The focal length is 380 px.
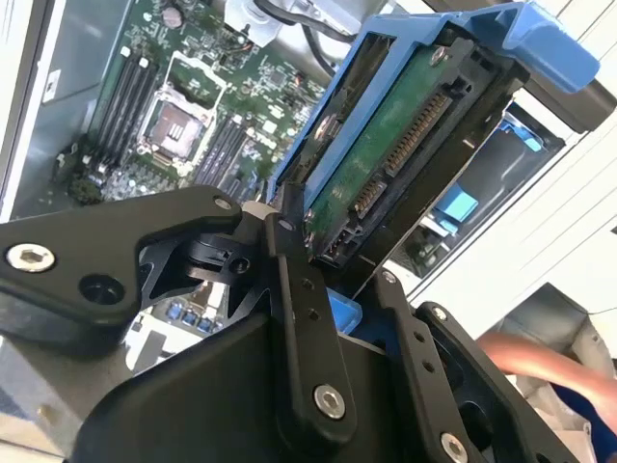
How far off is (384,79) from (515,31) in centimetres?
4.9

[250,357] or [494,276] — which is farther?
[494,276]

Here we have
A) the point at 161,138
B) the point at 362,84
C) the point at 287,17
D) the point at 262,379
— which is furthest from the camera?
the point at 161,138

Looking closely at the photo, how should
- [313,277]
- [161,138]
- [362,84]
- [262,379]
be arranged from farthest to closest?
[161,138], [362,84], [313,277], [262,379]

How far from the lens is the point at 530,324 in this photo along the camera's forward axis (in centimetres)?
115.2

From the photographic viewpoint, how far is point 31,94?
31.6 centimetres

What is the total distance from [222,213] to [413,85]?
0.068 m

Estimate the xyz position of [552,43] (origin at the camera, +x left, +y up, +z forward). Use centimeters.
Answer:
(-5.5, 4.1, 8.4)

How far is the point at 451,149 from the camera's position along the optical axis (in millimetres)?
103

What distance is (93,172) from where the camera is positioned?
509 mm

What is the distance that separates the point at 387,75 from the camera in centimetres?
12.7

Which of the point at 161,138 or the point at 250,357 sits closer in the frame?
the point at 250,357

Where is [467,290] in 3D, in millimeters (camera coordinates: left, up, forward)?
(-273, -104, 648)

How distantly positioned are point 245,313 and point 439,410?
0.172 ft

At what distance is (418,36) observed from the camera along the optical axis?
0.381 feet

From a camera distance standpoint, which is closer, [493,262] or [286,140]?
[286,140]

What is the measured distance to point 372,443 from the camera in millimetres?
70

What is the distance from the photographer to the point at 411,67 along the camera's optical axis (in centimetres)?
12.0

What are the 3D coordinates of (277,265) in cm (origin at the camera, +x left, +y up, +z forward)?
(0.7, -0.9, 9.7)

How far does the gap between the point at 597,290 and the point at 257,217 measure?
0.932m

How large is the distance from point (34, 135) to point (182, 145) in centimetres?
17.1

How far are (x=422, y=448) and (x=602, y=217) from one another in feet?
2.184

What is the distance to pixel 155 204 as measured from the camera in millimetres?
93
